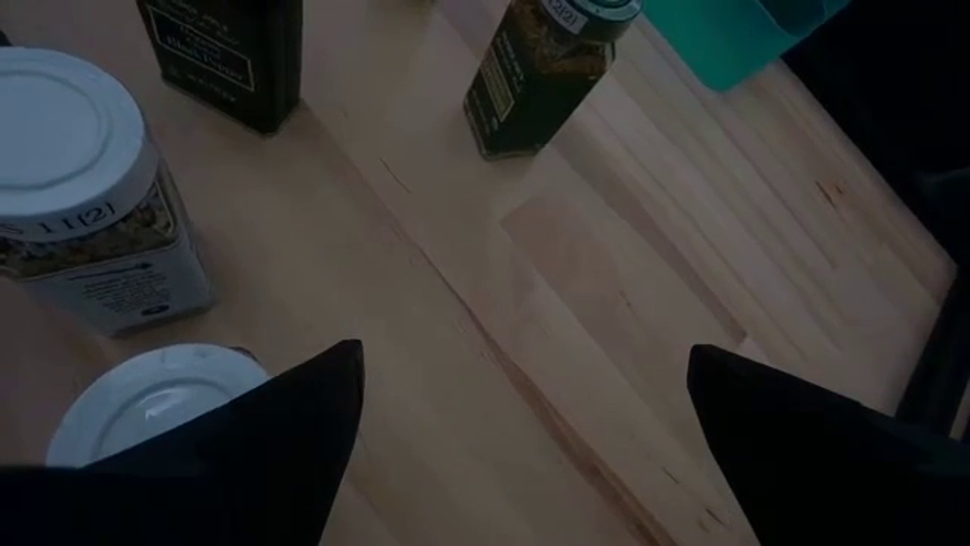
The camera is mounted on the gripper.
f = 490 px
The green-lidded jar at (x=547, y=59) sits 15.5 centimetres from the gripper's fingertips.
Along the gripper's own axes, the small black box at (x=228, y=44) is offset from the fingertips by 11.5 centimetres to the left, 7.3 centimetres up and 11.9 centimetres forward.
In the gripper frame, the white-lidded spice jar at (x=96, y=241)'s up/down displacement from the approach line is 2.0 centimetres up.
